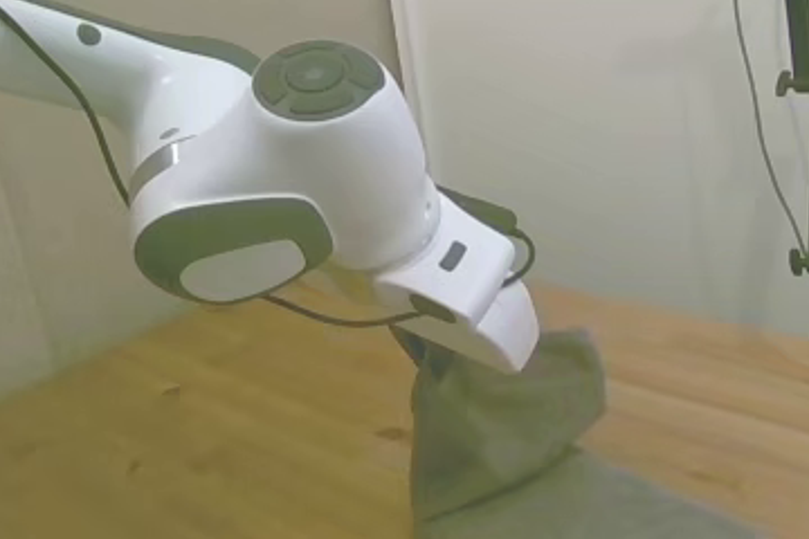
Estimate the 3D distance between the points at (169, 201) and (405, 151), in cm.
13.2
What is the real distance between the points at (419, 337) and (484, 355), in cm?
7.7
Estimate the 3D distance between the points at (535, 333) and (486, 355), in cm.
3.8
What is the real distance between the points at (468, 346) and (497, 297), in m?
0.063
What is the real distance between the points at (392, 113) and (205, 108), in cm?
12.2
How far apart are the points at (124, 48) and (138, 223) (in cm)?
11.3
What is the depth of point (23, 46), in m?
0.489
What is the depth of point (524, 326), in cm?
59.3
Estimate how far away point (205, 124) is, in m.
0.515
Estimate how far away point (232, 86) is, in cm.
54.9
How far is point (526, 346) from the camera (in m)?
0.603
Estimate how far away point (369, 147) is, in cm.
47.9
